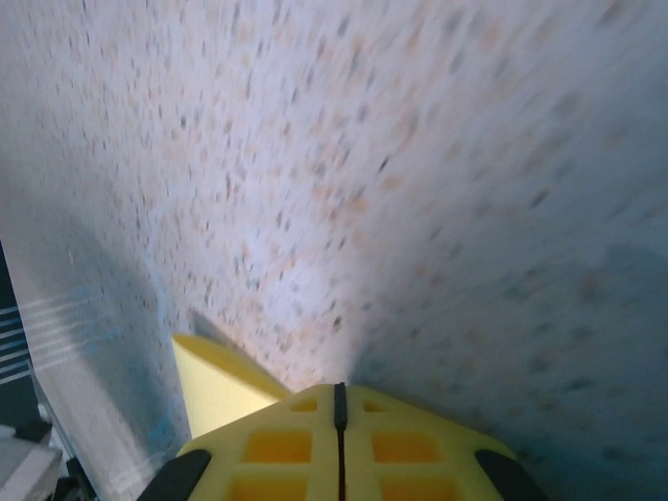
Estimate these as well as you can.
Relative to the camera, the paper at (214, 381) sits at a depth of 13.0 cm.
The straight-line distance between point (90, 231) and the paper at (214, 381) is 14.0 cm.
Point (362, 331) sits 8.9 cm from the camera.
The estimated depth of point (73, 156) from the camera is 20.9 cm.
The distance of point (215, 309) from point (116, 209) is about 8.4 cm.
